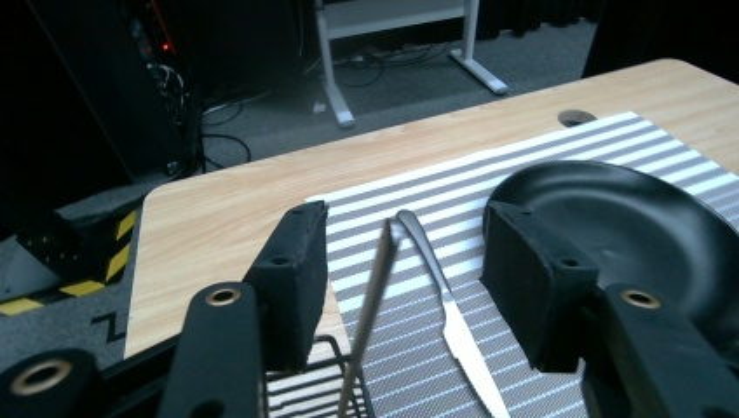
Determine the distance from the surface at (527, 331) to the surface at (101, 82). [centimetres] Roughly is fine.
143 cm
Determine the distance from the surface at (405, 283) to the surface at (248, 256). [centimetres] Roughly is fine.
16 cm
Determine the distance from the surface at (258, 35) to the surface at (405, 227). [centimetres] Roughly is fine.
142 cm
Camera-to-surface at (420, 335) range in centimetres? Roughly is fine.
30 cm
